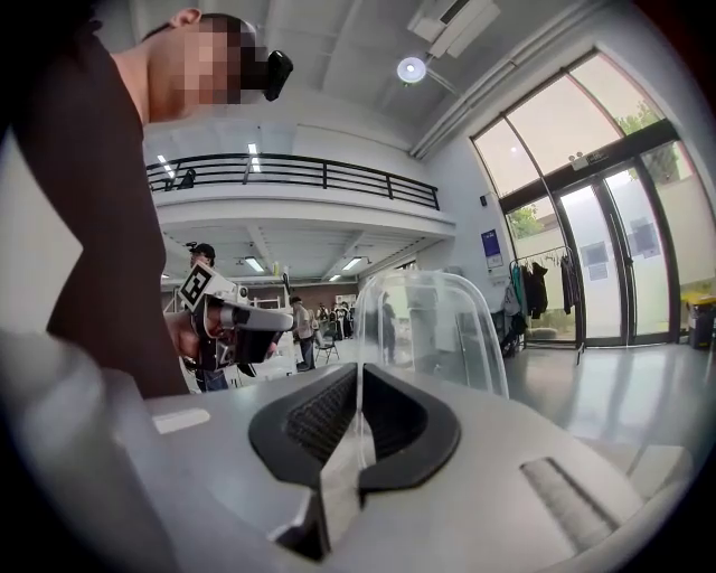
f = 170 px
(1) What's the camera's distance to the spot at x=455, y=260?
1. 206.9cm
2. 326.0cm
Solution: 2. 326.0cm
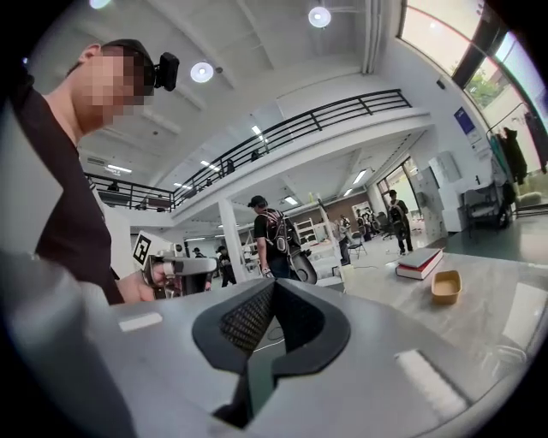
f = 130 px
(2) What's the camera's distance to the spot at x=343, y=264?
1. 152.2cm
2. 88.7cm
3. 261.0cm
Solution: 3. 261.0cm
